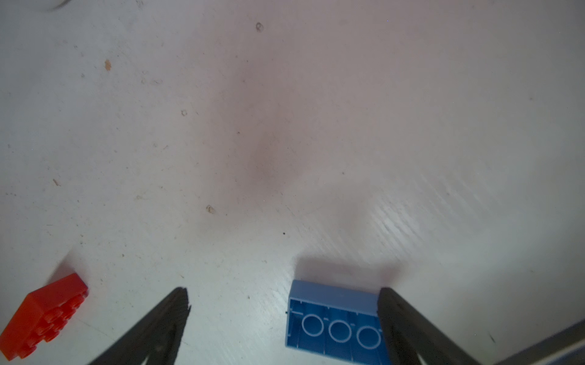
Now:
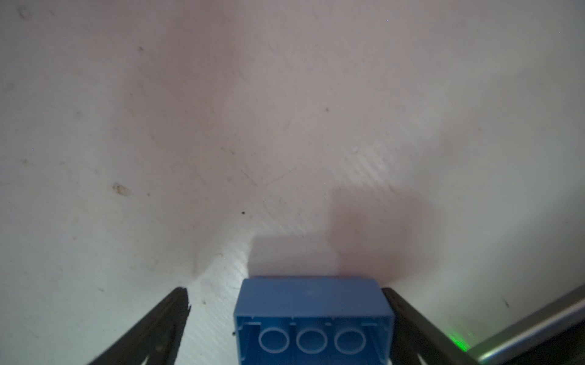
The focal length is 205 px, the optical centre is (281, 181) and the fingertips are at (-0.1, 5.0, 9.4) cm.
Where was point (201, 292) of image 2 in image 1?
[248, 288]
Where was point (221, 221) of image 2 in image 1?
[268, 237]
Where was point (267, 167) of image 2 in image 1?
[302, 205]
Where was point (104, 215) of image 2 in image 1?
[197, 225]
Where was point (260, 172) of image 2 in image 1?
[297, 208]
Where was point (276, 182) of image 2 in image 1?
[307, 215]
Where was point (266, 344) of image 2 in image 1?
[306, 327]
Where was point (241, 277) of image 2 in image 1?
[278, 281]
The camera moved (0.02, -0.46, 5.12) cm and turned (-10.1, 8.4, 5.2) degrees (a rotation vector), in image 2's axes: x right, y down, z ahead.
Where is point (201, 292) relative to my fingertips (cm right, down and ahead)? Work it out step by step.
Match in image 1: (248, 288)
Lens distortion: small
Without the rotation = (248, 288) rotated by (10.1, -8.4, -5.2) degrees = (228, 252)
Shift in y = 252 - 292 = -40 px
Pixels from centre = 252 - 181 = 71 px
Depth = (focal length × move down - pixels from centre × move ahead) / shift = (205 × (-0.46) - 71 × 5.12) / (-40) = (-94.3 - 363.52) / (-40) = -457.82 / (-40) = 11.4 cm
Right of the camera ≈ -4.4 cm
Down from the camera ≈ 5.8 cm
Offset = (right, down, depth) - fingertips = (-4.4, 5.8, 11.4) - (-0.1, 5.0, 9.4) = (-4.3, 0.8, 2.0) cm
Would the fingertips close on that exact spot? maybe
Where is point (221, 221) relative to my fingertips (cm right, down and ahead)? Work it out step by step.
Match in image 1: (268, 237)
Lens distortion: small
Without the rotation = (268, 237) rotated by (10.1, -8.4, -5.2) degrees = (242, 203)
Shift in x = 242 - 221 = 21 px
Pixels from centre = 242 - 281 = -39 px
Depth = (focal length × move right - pixels from centre × move ahead) / shift = (205 × 0.02 - (-39) × 5.12) / 21 = (4.1 - (-199.68)) / 21 = 203.78 / 21 = 9.7 cm
Right of the camera = (x - centre x) × depth / focal length = (221 - 281) × 9.7 / 205 = -2.8 cm
Down from the camera = (y - centre y) × depth / focal length = (221 - 181) × 9.7 / 205 = 1.9 cm
Offset = (right, down, depth) - fingertips = (-2.8, 1.9, 9.7) - (-0.1, 5.0, 9.4) = (-2.7, -3.1, 0.3) cm
Would the fingertips close on that exact spot? no
